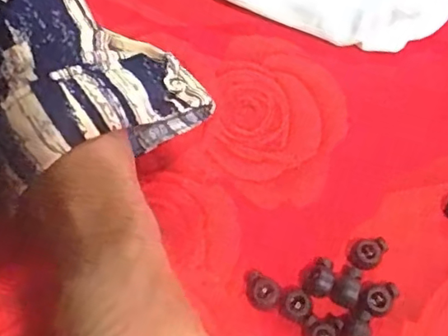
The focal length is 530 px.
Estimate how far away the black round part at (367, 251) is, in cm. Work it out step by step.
Endpoints: (349, 250), (386, 250)
Real span ≈ 1.9 cm
Span in the image = 386 - 349 = 37 px
Depth = focal length × real span / span in the image = 530 × 1.9 / 37 = 27.2 cm
